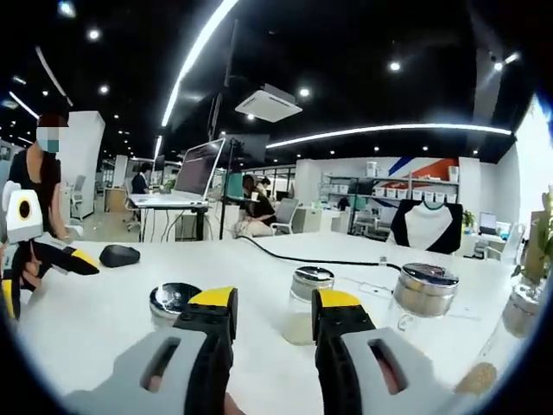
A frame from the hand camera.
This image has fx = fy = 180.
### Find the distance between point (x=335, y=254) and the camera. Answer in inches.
21.9 in

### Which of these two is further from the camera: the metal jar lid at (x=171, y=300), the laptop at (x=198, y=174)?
The laptop

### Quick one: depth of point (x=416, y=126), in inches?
93.7 in

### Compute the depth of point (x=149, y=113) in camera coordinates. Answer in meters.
3.387 m

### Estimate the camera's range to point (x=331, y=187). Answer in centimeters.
543.3 cm

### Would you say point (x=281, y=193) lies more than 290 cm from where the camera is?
Yes

